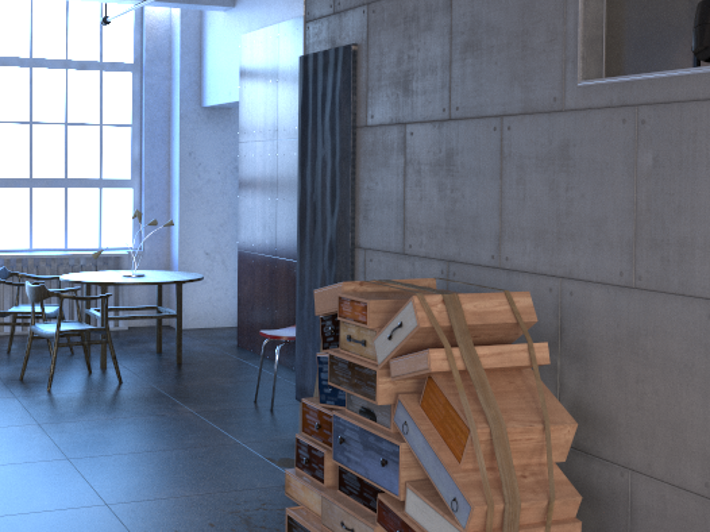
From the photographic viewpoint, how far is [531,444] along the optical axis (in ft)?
14.7

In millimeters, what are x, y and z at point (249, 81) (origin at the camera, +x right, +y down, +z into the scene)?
(-1048, -1825, 11798)

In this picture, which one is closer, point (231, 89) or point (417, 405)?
point (417, 405)

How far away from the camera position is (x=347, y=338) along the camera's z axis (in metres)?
5.13

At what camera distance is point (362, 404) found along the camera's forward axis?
518cm

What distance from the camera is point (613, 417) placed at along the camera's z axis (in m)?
4.68

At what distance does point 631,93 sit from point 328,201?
2960 mm

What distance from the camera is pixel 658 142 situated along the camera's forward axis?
437cm

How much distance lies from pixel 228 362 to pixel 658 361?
7.18 meters

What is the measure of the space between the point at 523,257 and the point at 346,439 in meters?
1.11

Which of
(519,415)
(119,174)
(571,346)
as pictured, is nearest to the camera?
(519,415)

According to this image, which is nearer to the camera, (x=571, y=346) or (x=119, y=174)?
(x=571, y=346)

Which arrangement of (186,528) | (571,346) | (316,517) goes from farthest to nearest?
1. (186,528)
2. (316,517)
3. (571,346)

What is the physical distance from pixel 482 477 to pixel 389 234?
8.02 feet

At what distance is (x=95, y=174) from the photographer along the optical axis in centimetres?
1355

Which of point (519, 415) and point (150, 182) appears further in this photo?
point (150, 182)

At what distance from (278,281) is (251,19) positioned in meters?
2.69

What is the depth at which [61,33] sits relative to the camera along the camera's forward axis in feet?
43.6

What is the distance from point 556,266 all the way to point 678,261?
0.80m

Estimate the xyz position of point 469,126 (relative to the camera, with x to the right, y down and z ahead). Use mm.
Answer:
(546, -668, 5677)

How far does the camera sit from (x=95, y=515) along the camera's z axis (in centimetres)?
622

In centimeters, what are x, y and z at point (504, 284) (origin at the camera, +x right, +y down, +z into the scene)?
(68, 8, 541)

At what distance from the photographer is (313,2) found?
747 cm
